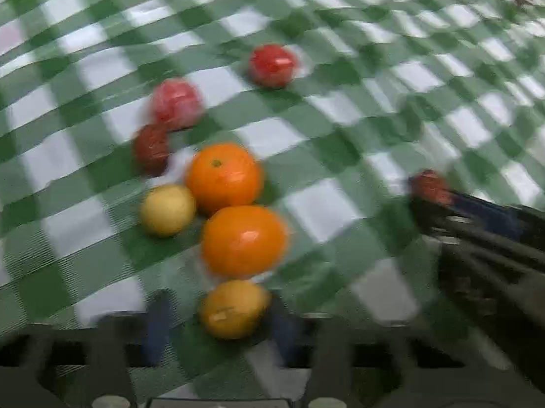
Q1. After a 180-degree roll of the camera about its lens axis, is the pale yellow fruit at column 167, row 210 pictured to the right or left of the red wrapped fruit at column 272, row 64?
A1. right

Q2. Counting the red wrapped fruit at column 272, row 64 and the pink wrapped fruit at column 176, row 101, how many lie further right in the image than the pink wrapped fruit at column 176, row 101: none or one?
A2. one

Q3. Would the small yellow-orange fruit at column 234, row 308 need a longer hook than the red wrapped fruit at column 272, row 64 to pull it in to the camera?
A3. no

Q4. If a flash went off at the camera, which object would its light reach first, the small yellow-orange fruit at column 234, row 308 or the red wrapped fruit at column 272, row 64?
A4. the small yellow-orange fruit

